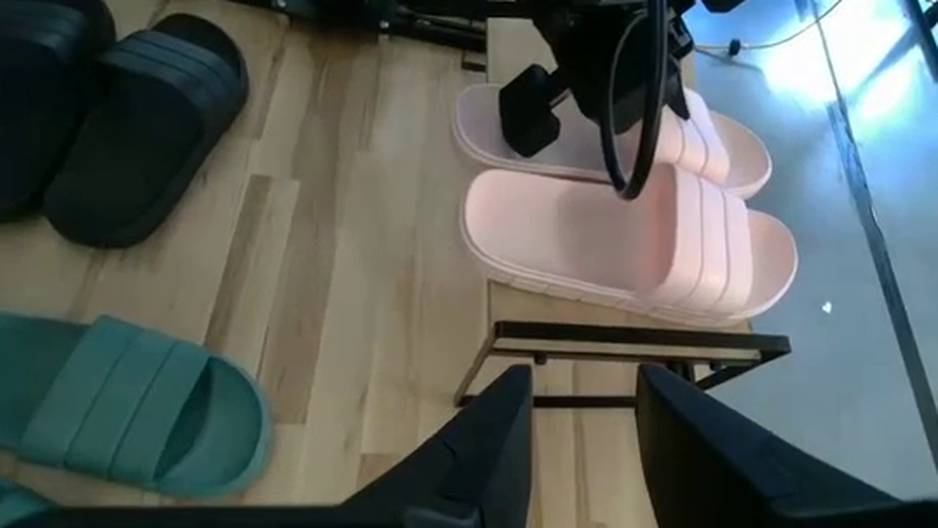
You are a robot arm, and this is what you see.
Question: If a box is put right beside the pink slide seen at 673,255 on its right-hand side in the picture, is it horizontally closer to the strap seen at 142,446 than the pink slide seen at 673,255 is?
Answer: No.

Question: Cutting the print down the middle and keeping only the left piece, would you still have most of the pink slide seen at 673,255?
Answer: No.

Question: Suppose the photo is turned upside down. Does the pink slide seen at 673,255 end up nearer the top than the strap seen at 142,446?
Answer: No.

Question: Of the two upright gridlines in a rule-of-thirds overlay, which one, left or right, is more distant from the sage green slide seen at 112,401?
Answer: Right.

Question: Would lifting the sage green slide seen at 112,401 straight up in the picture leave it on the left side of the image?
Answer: Yes.

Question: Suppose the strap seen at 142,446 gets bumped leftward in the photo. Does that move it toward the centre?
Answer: No.

